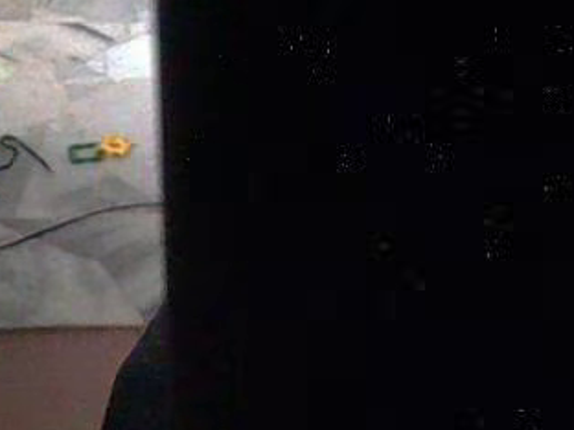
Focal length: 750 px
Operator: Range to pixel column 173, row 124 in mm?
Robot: I'd estimate 65 mm.
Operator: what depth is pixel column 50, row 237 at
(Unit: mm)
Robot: Estimated at 1397 mm.
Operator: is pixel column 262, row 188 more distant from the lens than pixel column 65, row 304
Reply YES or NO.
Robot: NO
